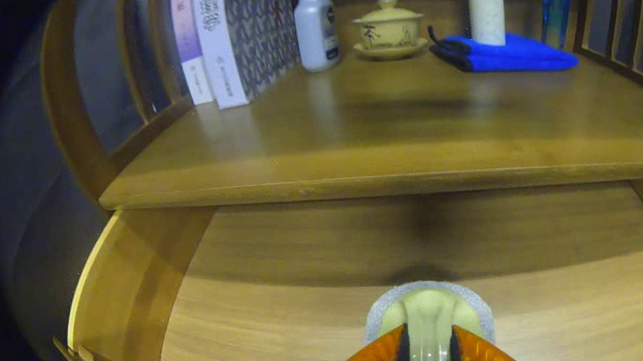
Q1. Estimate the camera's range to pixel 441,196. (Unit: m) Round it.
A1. 0.27

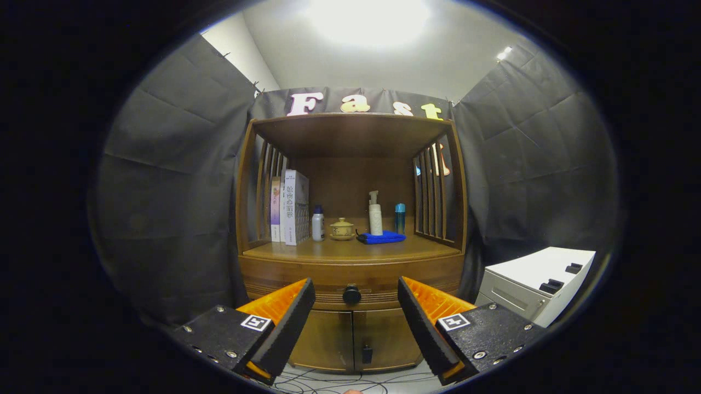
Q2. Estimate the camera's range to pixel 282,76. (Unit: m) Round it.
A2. 1.69

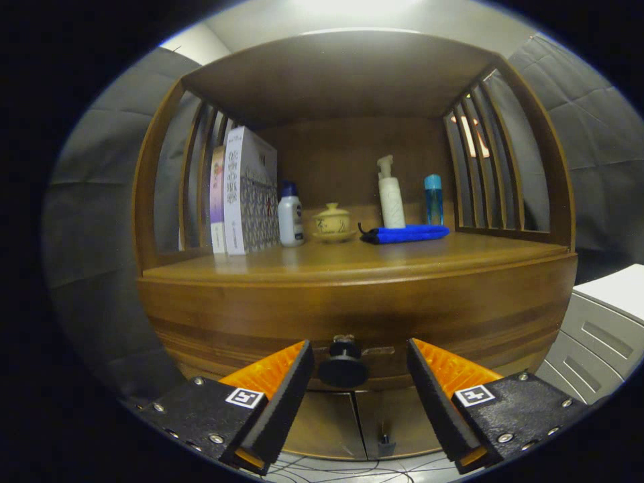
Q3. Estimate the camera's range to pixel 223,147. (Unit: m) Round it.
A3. 0.38

